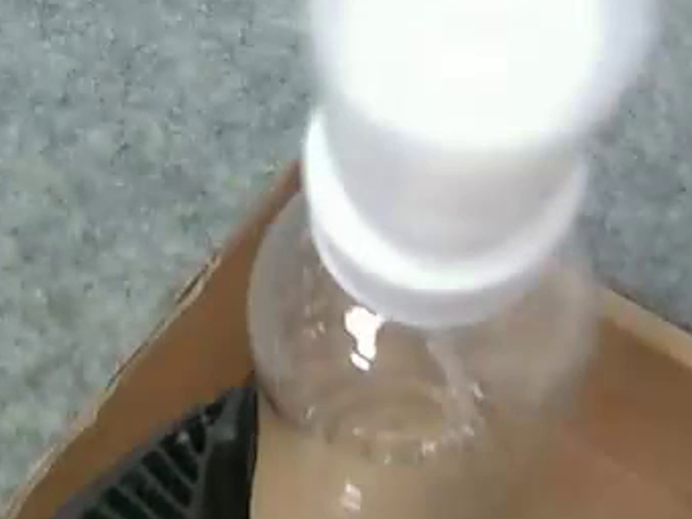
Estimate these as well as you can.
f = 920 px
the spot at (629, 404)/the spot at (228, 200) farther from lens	the spot at (228, 200)
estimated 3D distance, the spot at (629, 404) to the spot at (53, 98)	194 millimeters
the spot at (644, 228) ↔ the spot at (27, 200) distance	175 millimeters
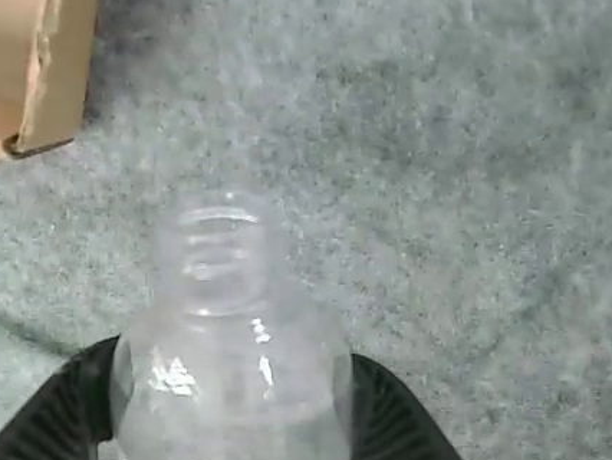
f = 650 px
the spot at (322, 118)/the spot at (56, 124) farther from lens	the spot at (322, 118)
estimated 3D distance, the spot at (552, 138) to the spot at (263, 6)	91 millimeters
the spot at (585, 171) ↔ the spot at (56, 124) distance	148 millimeters
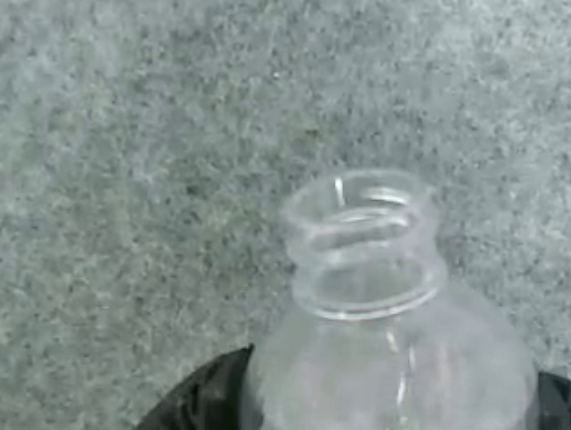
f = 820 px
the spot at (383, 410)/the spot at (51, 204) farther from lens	the spot at (51, 204)
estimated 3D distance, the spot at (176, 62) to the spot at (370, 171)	49 millimeters
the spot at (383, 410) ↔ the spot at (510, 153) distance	85 millimeters
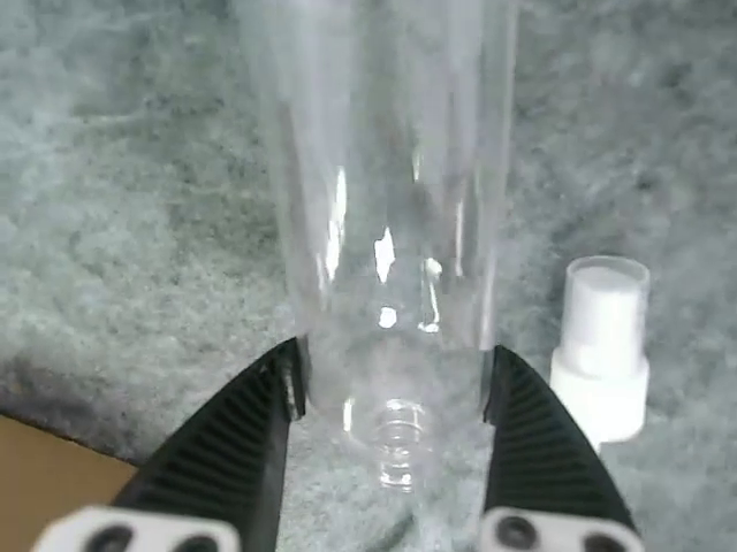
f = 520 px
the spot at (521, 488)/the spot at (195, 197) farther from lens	the spot at (195, 197)
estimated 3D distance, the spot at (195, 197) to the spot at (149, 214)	13 millimeters
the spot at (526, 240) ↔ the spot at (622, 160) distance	28 millimeters
